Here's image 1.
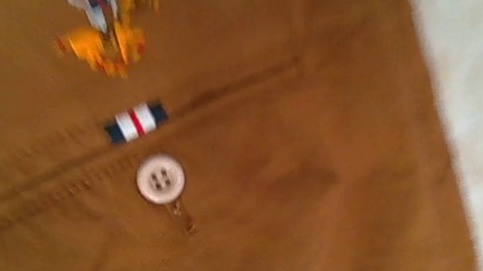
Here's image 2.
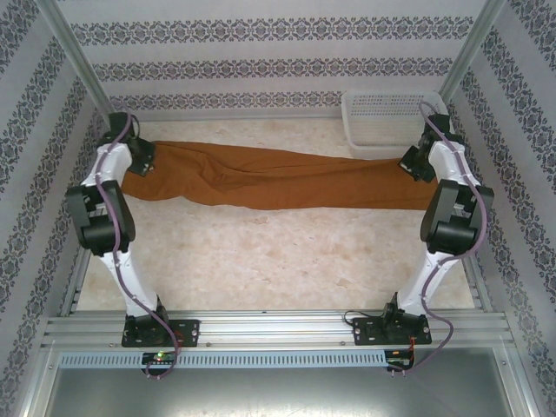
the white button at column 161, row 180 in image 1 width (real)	19 mm
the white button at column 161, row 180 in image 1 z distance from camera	183 mm
